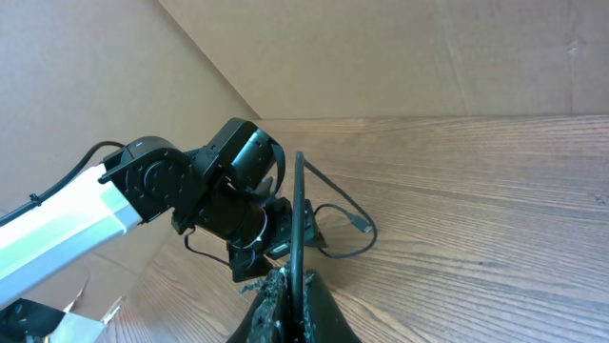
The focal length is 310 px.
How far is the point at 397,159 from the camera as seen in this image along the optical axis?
0.60 m

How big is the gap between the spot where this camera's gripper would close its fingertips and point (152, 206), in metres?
0.23

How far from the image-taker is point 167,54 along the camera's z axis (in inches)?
35.98

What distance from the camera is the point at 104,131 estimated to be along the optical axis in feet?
2.72

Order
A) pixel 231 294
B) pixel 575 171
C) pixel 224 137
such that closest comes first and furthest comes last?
pixel 224 137 → pixel 575 171 → pixel 231 294

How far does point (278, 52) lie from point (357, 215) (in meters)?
0.42

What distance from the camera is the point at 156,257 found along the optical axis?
92.2cm

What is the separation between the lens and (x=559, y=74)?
42.3cm

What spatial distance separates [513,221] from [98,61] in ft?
3.21

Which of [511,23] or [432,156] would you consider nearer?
[511,23]

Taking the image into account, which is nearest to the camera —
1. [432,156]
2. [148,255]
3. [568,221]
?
[568,221]

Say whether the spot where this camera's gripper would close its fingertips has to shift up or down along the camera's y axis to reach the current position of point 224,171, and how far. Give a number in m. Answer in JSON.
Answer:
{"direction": "up", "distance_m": 0.033}

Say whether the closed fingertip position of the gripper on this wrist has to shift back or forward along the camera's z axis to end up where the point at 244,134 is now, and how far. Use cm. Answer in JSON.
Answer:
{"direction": "forward", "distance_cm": 24.3}

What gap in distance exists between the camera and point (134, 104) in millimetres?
872

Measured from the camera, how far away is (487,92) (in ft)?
1.66

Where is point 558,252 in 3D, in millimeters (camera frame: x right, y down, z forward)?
(308, 99, 369)

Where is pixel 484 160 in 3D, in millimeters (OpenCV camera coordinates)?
(295, -15, 495)

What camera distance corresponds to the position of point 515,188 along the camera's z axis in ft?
1.45

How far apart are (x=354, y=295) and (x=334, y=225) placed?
14.4cm

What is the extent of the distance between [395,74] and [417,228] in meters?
0.29

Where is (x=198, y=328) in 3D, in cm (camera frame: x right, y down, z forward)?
(-21.7, 33.1, 64.2)

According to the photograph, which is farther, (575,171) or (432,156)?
(432,156)

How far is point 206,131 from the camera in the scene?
102.3cm

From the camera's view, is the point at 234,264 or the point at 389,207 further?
the point at 389,207

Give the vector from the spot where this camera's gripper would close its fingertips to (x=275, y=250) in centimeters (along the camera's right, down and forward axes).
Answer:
(-3.3, 6.6, 29.4)

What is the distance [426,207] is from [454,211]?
0.145 ft

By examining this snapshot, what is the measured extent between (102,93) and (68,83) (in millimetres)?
73
